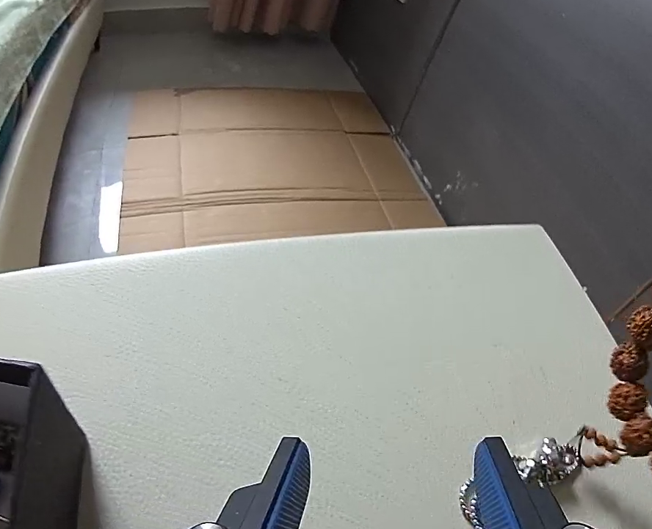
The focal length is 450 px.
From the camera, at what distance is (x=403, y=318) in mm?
221

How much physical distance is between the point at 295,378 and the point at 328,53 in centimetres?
151.7

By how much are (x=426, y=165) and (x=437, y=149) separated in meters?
0.06

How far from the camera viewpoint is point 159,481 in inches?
5.80

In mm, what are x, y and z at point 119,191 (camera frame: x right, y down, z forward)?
(-426, -161, 856)

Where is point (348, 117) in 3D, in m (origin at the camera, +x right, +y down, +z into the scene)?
(0.052, -0.406, 1.203)

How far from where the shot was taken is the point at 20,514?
0.08 meters

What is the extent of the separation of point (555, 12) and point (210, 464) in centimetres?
82.7

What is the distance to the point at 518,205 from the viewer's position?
0.77 m

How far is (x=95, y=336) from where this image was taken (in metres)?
0.18

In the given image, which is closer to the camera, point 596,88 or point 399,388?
point 399,388

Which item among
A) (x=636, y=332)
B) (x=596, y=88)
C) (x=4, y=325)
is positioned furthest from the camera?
(x=596, y=88)

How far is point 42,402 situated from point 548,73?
815mm

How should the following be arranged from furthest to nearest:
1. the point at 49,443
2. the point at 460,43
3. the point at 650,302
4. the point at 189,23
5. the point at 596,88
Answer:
the point at 189,23
the point at 460,43
the point at 596,88
the point at 650,302
the point at 49,443

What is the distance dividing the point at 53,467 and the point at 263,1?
151.8 cm

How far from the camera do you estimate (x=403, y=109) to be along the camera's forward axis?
3.690 feet

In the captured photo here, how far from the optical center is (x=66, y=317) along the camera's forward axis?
0.600 feet

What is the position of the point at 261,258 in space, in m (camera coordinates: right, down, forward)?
(-0.033, -0.003, 0.228)

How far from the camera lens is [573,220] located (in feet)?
2.13

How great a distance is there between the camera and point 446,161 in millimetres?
971

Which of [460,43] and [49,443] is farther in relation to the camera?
[460,43]

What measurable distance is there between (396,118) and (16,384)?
1.17 metres

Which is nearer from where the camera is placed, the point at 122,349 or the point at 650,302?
the point at 122,349
